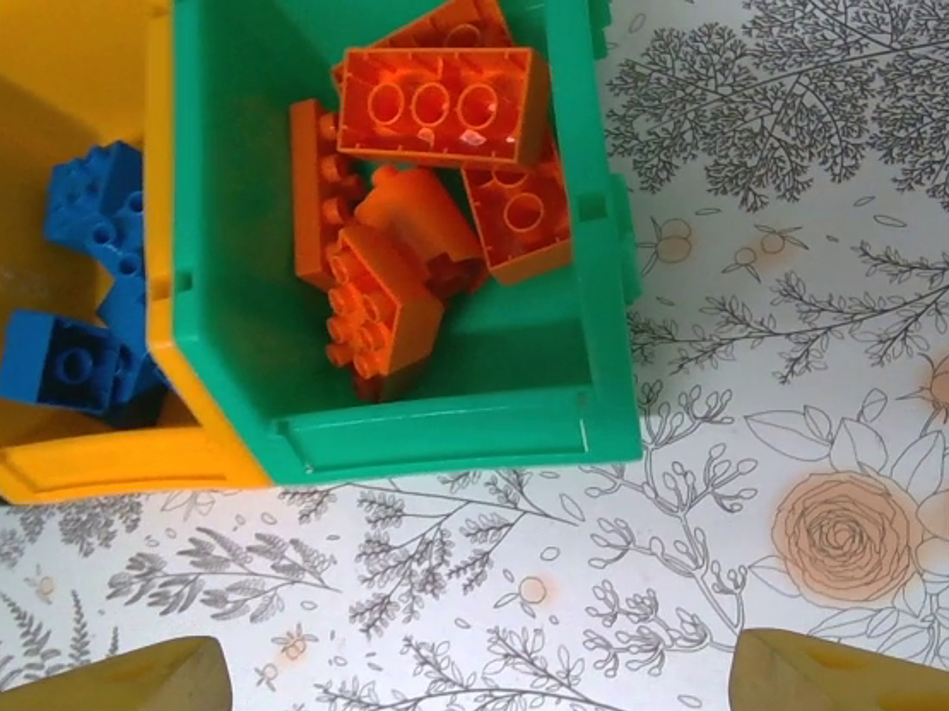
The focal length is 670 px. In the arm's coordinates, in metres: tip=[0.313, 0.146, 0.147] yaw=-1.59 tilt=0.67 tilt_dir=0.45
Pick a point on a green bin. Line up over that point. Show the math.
Green bin: pixel (433, 428)
Spot straight below the gripper: (613, 575)
Error right in the picture: about -0.044 m
Error up in the picture: about 0.045 m
Picture right, in the arm's axes = (cos(yaw), sin(yaw)) = (cos(-1.59), sin(-1.59)) = (-0.019, -1.000)
Picture up, in the arm's axes = (-sin(yaw), cos(yaw)) = (1.000, -0.019)
Move = error right * picture right + error up * picture up = -0.044 * (-0.019, -1.000) + 0.045 * (1.000, -0.019) = (0.046, 0.043) m
Goal = tip + move = (0.313, 0.146) + (0.046, 0.043) = (0.359, 0.189) m
Distance to move = sqrt(0.046^2 + 0.043^2) = 0.063 m
Already lined up (within 0.02 m)? 0.063 >= 0.02, so no
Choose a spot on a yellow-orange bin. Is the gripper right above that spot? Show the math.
Yellow-orange bin: pixel (74, 462)
Spot straight below the gripper: (613, 575)
Error right in the picture: about -0.184 m
Error up in the picture: about 0.040 m
Picture right, in the arm's axes = (cos(yaw), sin(yaw)) = (cos(-1.59), sin(-1.59)) = (-0.019, -1.000)
Picture up, in the arm's axes = (-sin(yaw), cos(yaw)) = (1.000, -0.019)
Move = error right * picture right + error up * picture up = -0.184 * (-0.019, -1.000) + 0.040 * (1.000, -0.019) = (0.043, 0.183) m
Goal = tip + move = (0.313, 0.146) + (0.043, 0.183) = (0.356, 0.329) m
Distance to move = sqrt(0.043^2 + 0.183^2) = 0.188 m
Lined up (within 0.02 m)? 0.188 >= 0.02, so no
